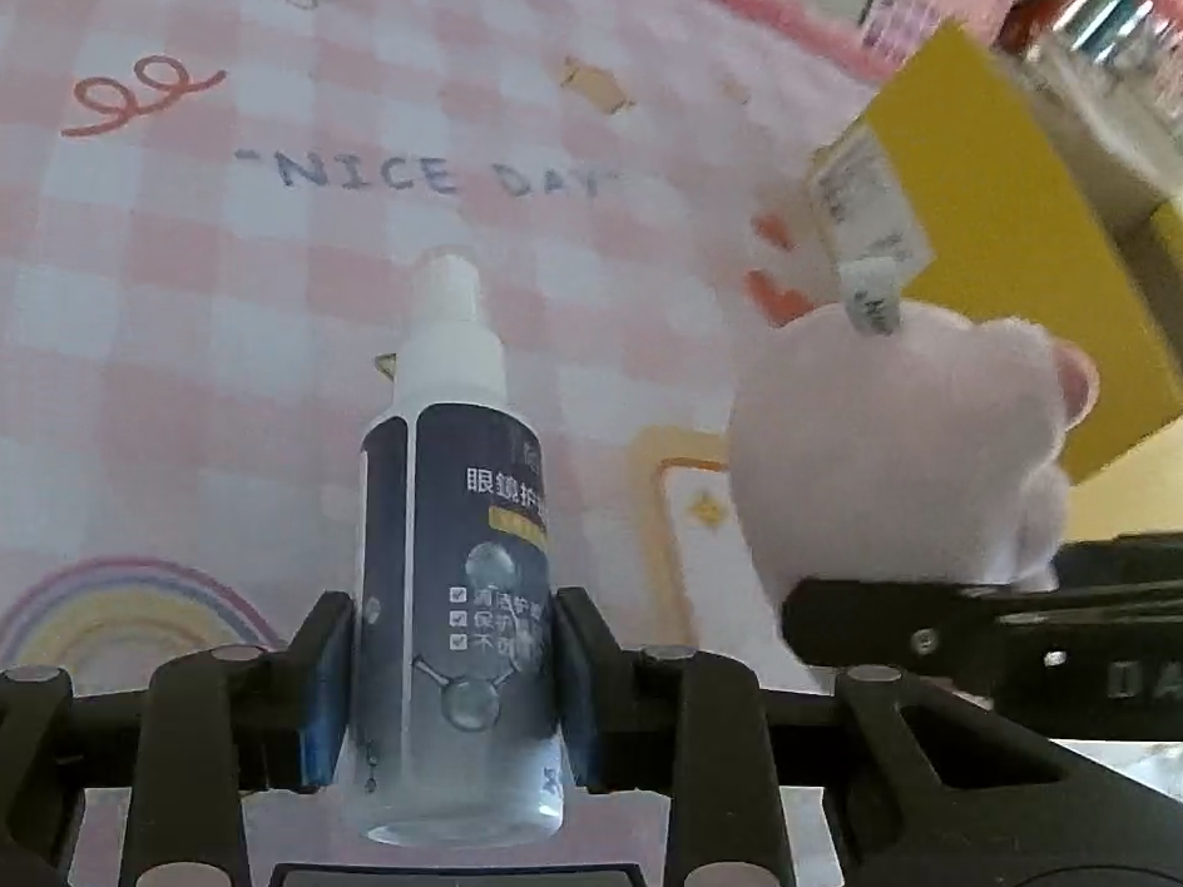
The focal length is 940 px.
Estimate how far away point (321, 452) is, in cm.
23.1
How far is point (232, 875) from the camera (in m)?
0.062
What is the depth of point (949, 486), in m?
0.159
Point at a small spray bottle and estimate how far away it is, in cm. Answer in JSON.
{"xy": [455, 757], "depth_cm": 11.8}
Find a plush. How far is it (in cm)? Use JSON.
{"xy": [907, 451], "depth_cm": 16.2}
